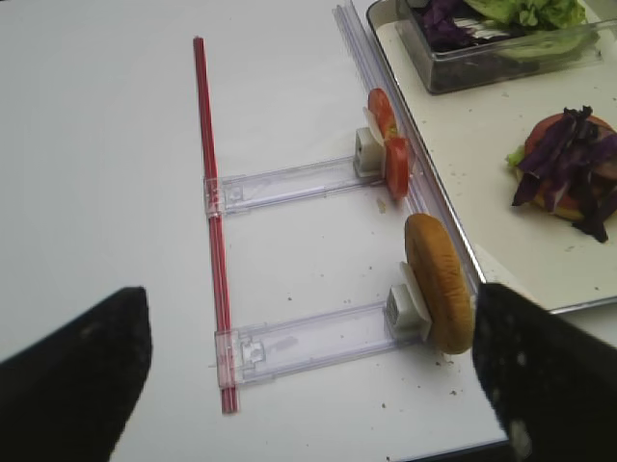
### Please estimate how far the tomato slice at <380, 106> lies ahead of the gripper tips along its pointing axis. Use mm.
Roughly 273 mm ahead of the tips.

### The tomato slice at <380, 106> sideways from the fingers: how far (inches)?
Looks like 2.3 in right.

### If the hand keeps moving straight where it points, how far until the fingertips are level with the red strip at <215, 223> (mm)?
The red strip at <215, 223>: 260 mm.

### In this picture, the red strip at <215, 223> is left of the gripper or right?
Should be left.

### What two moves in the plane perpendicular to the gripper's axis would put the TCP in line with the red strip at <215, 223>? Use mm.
The gripper should go 76 mm left and 85 mm down.

